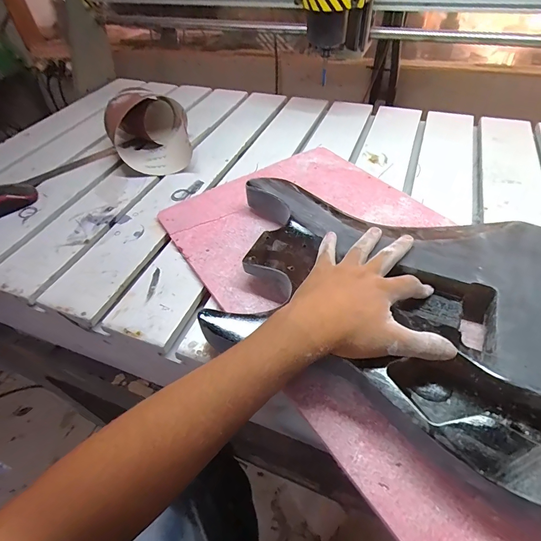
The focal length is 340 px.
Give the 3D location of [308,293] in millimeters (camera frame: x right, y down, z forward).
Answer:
(34, 21, 306)

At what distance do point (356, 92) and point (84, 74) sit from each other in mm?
698

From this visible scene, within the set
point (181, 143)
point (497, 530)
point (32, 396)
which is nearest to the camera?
point (497, 530)

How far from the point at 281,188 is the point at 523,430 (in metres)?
0.364

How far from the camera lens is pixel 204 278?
43.4cm

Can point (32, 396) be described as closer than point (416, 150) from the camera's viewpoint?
No

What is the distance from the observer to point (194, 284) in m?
0.435

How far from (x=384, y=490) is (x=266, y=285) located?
0.228m

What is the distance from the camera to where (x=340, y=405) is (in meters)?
0.315

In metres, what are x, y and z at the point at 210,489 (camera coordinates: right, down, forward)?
(-0.087, 0.319, 0.497)

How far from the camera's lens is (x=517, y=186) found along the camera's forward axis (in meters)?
0.539

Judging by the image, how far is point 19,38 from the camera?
110.8cm

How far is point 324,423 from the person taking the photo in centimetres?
30.7

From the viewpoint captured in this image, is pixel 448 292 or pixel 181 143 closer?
pixel 448 292

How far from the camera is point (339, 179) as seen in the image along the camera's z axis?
56.0 centimetres

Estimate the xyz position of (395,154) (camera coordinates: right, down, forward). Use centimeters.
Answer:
(23.0, -21.3, 62.5)

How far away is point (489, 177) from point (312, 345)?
48.6cm

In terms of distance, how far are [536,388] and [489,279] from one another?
0.115 m

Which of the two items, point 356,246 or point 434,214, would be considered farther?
point 434,214

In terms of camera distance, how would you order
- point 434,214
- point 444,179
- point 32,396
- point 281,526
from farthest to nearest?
point 32,396 → point 281,526 → point 444,179 → point 434,214

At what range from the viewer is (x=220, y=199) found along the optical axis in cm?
54.0

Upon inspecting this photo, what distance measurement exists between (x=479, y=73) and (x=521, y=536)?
92.6 centimetres

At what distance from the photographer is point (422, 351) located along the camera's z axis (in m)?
0.288
